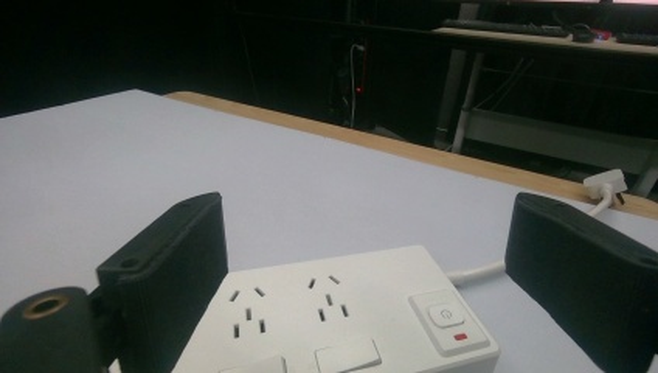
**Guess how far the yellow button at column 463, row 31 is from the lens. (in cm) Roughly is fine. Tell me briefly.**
This photo doesn't show any yellow button.

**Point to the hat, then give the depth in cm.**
The camera can't see the hat from here.

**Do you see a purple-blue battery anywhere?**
No

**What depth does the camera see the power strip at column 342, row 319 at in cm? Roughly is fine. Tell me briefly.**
From the lens, the power strip at column 342, row 319 is about 18 centimeters away.

